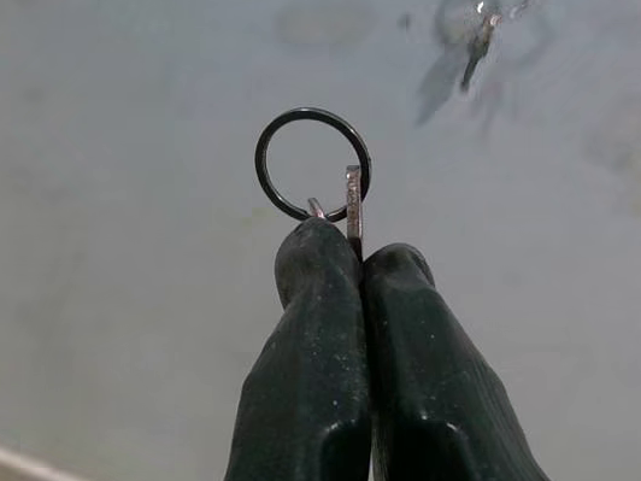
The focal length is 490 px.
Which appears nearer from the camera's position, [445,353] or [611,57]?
[445,353]

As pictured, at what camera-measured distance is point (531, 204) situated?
0.367 metres

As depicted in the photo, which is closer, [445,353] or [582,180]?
[445,353]

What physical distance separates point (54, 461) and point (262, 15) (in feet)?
2.574

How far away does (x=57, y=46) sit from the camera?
42.9cm

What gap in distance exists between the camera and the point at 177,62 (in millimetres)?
401

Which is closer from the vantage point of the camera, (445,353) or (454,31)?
(445,353)

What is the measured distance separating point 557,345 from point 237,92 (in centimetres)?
34.0

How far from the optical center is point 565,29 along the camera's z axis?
31.4 cm

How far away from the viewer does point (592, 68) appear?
1.047 feet

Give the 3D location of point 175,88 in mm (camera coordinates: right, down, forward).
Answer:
(-121, -127, 412)

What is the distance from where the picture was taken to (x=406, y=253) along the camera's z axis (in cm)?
9.4

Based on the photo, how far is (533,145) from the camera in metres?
0.349

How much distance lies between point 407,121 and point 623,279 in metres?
0.207

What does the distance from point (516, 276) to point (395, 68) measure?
0.190 m

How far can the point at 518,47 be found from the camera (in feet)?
1.068

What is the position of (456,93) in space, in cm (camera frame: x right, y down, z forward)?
(9.7, -10.5, 34.8)

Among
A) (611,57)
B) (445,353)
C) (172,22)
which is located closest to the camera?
(445,353)

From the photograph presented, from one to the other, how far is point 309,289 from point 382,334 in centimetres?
1.4

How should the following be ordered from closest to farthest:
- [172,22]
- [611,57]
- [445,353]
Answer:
1. [445,353]
2. [611,57]
3. [172,22]

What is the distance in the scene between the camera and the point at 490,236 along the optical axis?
385mm

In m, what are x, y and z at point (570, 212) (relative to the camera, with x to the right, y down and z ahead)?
(0.188, -0.021, 0.362)

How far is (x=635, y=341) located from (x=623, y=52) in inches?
8.90
